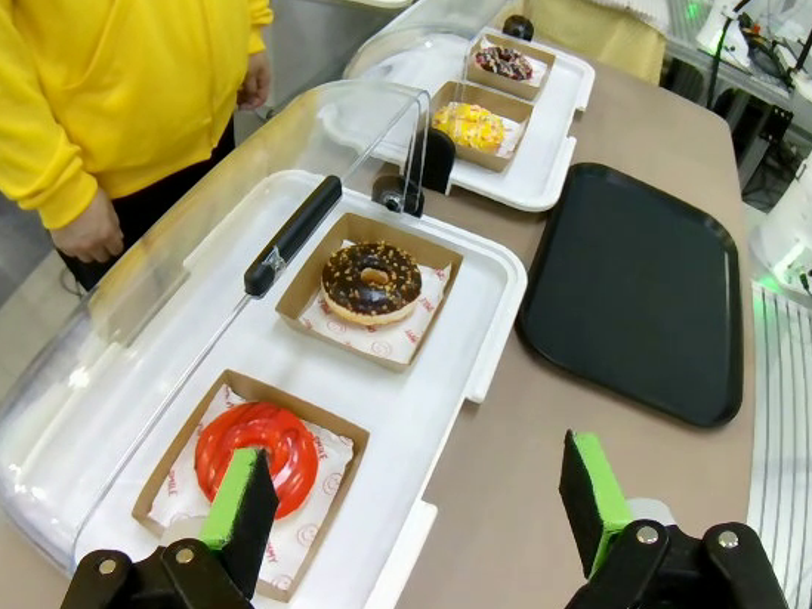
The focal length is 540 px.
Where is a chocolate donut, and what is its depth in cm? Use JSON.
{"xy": [370, 277], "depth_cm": 50.0}
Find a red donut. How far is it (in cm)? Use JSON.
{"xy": [262, 424], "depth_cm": 38.7}
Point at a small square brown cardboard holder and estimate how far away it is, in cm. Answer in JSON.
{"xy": [255, 390], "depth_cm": 41.6}
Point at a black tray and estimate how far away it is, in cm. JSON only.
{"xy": [630, 305], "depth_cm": 54.1}
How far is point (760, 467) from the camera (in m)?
0.56
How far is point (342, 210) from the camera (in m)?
0.58
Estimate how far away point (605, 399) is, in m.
0.47
